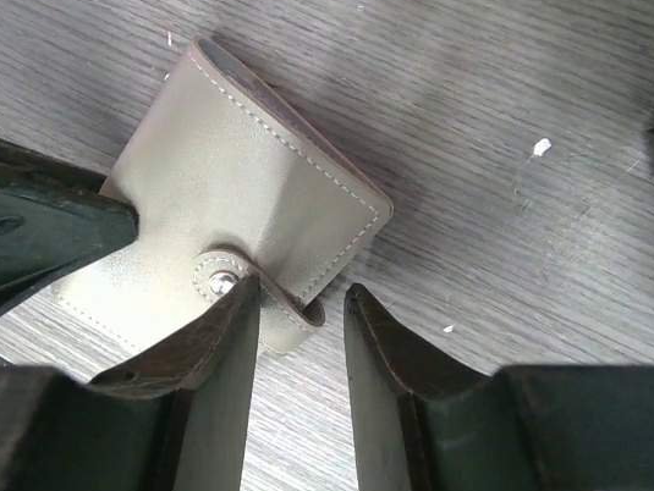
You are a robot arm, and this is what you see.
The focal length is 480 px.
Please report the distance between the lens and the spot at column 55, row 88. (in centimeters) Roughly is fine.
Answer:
The estimated depth of the spot at column 55, row 88 from the camera is 16 cm.
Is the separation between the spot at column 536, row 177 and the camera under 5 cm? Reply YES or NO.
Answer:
NO.
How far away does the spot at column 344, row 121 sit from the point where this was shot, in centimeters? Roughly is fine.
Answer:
From the lens, the spot at column 344, row 121 is about 14 cm away.
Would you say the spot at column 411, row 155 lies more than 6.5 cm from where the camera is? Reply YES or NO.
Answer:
YES.
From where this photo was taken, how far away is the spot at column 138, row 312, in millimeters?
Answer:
The spot at column 138, row 312 has a depth from the camera of 161 mm.
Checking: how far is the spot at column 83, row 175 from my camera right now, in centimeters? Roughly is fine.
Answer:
The depth of the spot at column 83, row 175 is 15 cm.
